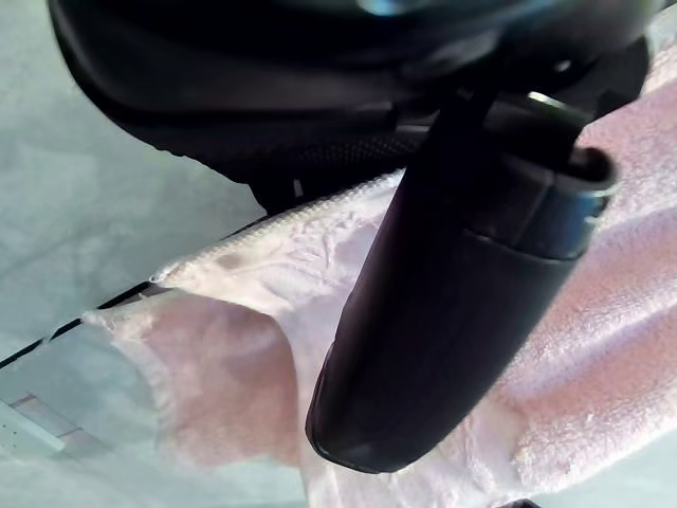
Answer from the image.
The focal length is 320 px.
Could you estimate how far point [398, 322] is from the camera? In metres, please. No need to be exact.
~0.06 m.

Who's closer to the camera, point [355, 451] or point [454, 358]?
Point [454, 358].

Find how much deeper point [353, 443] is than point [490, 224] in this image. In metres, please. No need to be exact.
~0.03 m.

